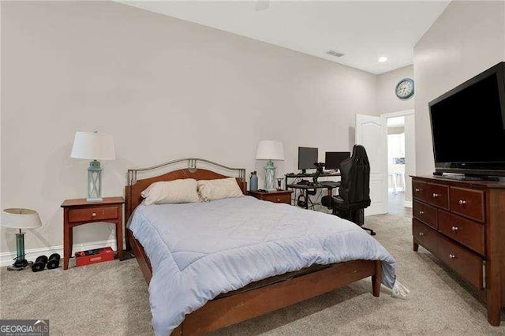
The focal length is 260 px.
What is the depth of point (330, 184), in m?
4.26
